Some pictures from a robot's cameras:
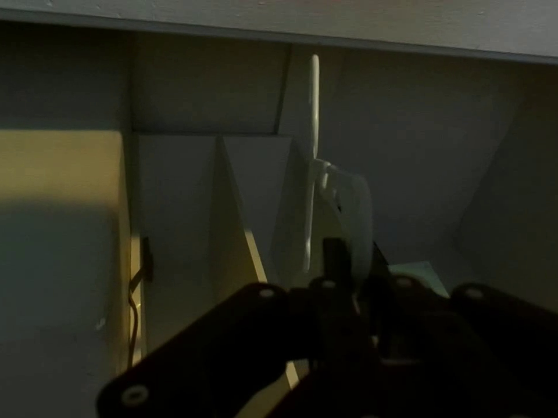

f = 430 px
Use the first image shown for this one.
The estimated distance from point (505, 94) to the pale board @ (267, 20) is 37 inches.
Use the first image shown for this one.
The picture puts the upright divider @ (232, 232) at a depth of 33 inches.
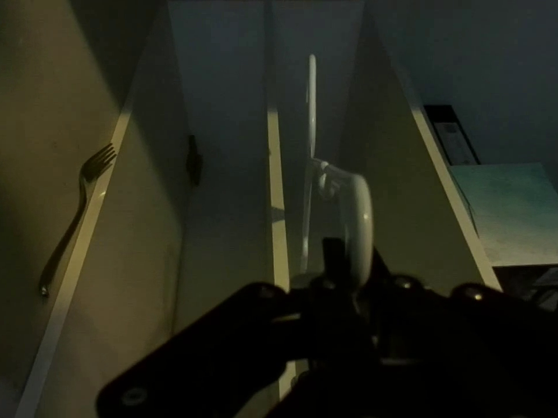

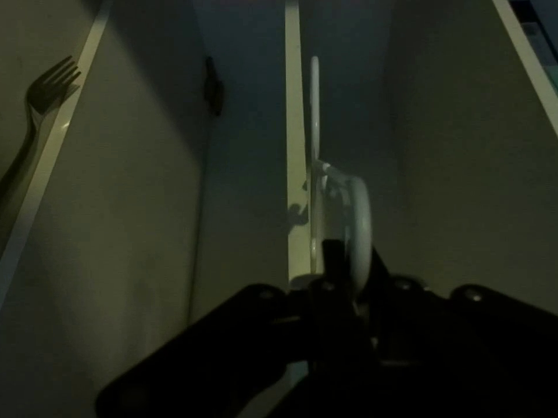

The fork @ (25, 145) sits 11 inches from the camera.
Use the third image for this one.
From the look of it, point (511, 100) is 14 inches from the camera.
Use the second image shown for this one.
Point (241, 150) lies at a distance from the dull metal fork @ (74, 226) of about 26 inches.
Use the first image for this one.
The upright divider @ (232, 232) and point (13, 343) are 22 inches apart.
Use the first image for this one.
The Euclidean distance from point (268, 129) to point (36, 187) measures 28 inches.
